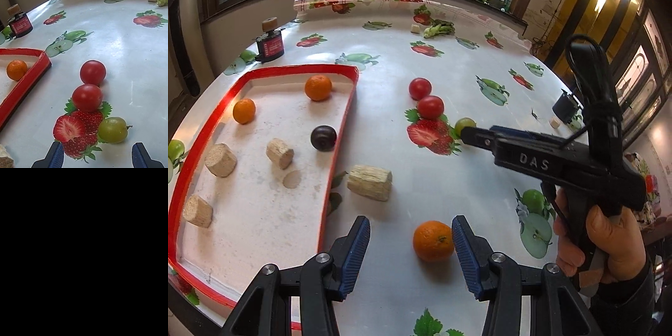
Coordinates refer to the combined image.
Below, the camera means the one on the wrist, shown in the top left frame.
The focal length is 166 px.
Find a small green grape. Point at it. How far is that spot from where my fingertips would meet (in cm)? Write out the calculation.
Where the fingertips would meet: pixel (98, 149), depth ~ 12.9 cm
Small green grape: pixel (113, 130), depth ~ 14.7 cm
Ahead = object depth - fingertip depth = 14.7 - 12.9 = 1.8 cm
Right of the fingertips ~ 1.4 cm
Down from the fingertips ~ -1.2 cm
Straight-line distance = sqrt(ahead**2 + right**2 + down**2) = sqrt(1.8**2 + 1.4**2 + (-1.2)**2) = 2.6 cm
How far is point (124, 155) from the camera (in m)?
0.15
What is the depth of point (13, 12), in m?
0.35
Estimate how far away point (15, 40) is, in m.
0.40
